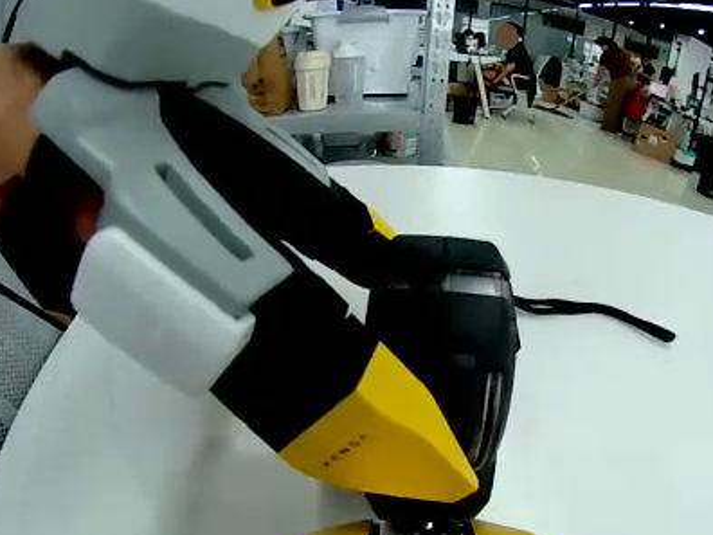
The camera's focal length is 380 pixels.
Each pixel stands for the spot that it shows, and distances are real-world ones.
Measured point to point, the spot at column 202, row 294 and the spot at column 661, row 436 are 201 millimetres apart.
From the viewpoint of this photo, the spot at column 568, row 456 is 131 millimetres away.
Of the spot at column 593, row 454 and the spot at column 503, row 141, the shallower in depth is the spot at column 593, row 454.
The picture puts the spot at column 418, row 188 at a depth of 364 millimetres.
